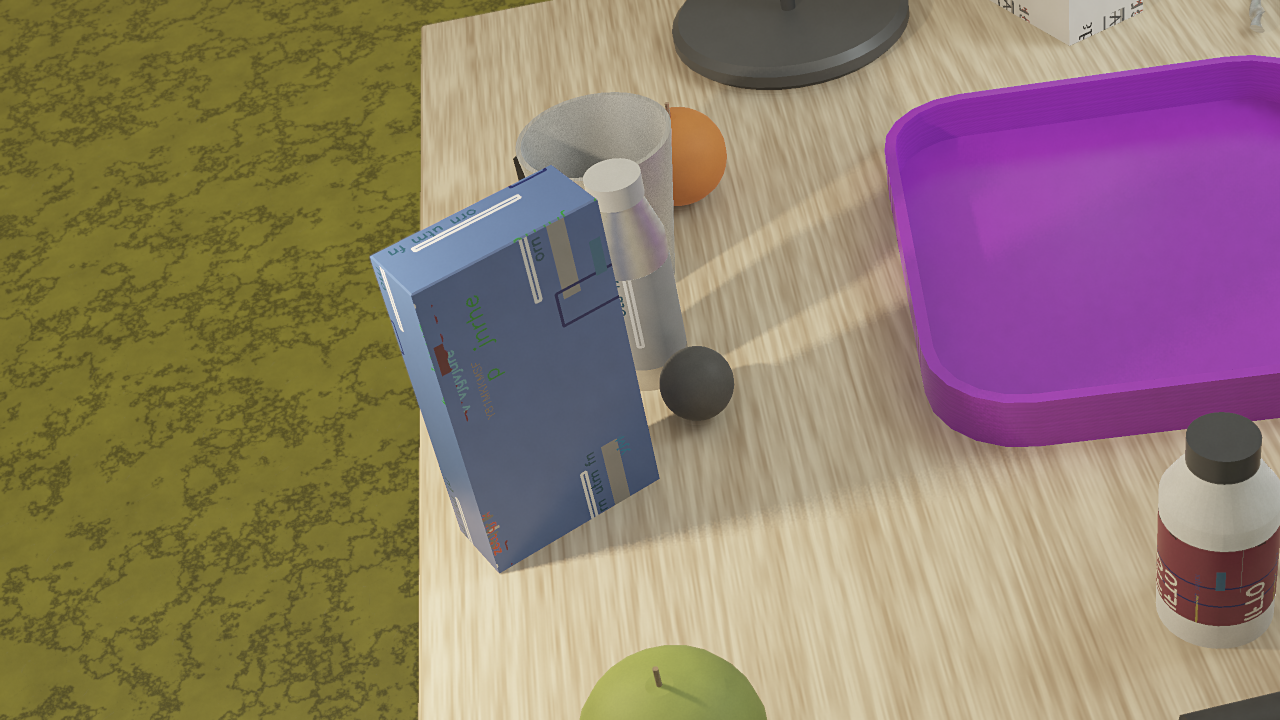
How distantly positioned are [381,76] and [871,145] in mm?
1778

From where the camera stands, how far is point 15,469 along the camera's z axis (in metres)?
2.19

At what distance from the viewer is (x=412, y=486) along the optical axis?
6.690 feet

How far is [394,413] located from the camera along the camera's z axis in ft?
7.04

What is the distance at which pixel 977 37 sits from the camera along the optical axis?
1.20m

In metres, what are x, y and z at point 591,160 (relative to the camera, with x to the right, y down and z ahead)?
(-0.029, -0.118, 1.049)

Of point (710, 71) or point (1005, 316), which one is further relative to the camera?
point (710, 71)

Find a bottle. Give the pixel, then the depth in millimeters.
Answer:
(639, 267), 923 millimeters

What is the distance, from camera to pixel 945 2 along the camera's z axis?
48.83 inches

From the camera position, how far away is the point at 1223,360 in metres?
0.91

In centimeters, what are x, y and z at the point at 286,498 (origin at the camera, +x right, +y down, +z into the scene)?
(-41.0, 16.1, 206.0)

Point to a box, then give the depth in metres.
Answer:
(521,363), 0.829 metres

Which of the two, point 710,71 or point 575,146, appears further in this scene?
point 710,71

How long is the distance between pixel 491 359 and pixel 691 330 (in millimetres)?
216

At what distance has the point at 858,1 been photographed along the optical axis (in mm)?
1225

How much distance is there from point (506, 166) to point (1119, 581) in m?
0.53

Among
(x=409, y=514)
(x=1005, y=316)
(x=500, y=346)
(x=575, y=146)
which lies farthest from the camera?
(x=409, y=514)

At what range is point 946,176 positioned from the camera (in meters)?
1.08

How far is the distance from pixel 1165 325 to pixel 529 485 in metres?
0.35
